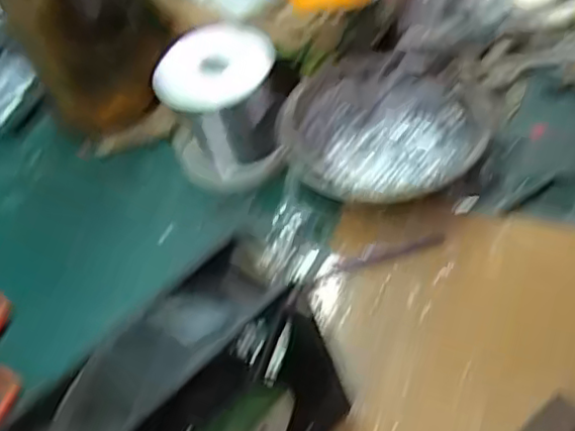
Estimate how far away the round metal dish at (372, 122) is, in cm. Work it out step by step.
Edge pixels: (279, 130), (491, 130)
True span ≈ 13.8 cm
Span in pixels = 491 - 279 = 212 px
Focal length ≈ 650 px
Depth = focal length × true span / span in pixels = 650 × 13.8 / 212 = 42.3 cm
